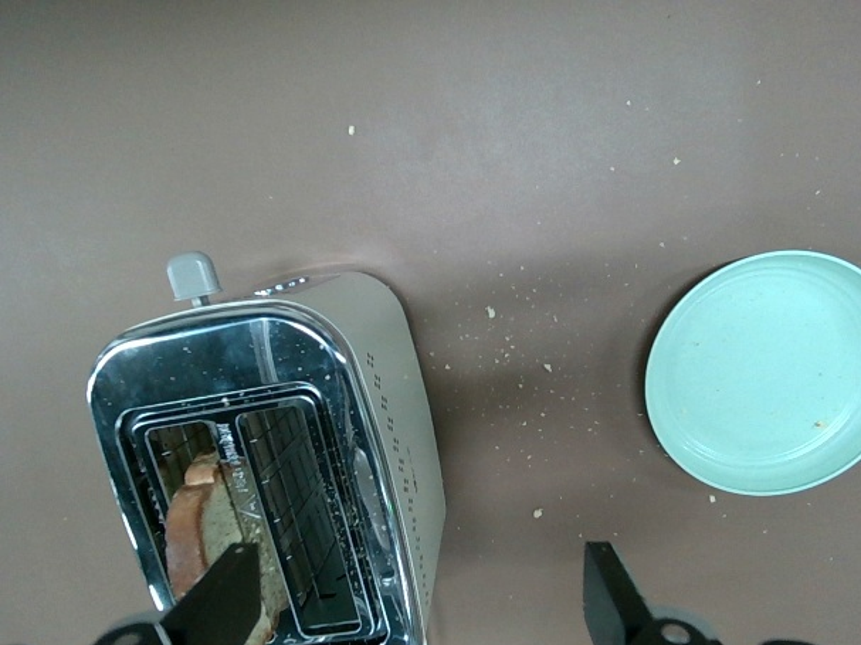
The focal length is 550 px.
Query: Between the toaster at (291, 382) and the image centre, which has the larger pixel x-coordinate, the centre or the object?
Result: the centre
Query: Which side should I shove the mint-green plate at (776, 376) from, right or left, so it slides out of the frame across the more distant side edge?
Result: right
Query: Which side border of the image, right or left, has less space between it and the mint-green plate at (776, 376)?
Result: right
